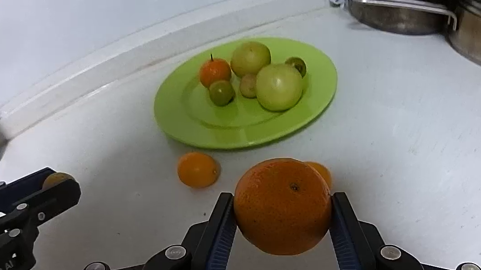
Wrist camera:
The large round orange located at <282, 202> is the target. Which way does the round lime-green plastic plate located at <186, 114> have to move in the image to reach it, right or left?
right
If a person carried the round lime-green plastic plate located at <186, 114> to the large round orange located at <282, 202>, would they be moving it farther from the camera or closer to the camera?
closer
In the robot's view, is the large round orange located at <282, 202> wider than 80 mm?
No
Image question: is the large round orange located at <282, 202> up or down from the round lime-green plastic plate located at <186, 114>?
down
